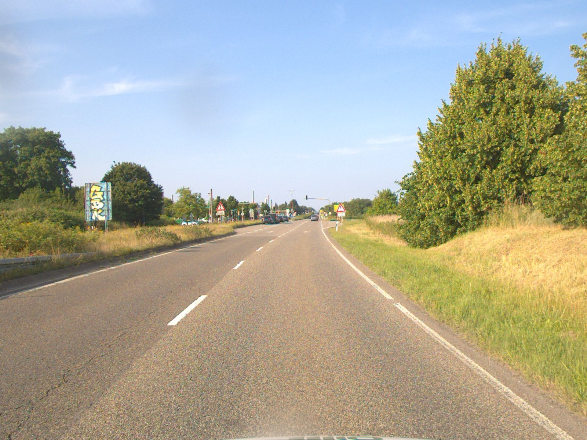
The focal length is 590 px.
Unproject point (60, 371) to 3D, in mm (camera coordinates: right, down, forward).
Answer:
(-2233, 1388, 5733)

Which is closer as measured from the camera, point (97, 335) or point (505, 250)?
point (97, 335)

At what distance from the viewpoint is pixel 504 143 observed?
24.6m

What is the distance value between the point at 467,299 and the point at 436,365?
3.17 metres

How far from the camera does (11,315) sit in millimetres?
8892

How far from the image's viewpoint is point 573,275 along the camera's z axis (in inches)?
412

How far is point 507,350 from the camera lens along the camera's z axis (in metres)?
6.55

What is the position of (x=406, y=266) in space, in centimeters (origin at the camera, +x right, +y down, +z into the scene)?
(294, 114, 1533)

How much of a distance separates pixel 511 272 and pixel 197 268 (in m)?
8.62

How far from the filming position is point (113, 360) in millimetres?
6203

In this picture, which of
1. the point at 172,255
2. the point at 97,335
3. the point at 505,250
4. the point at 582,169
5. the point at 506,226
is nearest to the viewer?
the point at 97,335

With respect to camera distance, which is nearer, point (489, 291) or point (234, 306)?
point (234, 306)

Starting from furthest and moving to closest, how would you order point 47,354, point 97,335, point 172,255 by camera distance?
1. point 172,255
2. point 97,335
3. point 47,354

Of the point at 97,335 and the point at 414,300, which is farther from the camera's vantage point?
the point at 414,300

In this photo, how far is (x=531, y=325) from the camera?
6985 mm

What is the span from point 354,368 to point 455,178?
20.6m

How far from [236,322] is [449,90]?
21917 mm

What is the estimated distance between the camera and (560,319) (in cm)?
766

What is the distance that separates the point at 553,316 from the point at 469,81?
71.0 ft

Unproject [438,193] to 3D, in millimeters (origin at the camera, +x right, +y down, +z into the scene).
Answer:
(6389, -1110, 25947)

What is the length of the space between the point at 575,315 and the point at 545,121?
61.0 ft

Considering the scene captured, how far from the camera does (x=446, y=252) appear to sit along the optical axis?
20.4 meters

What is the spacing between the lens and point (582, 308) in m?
7.83
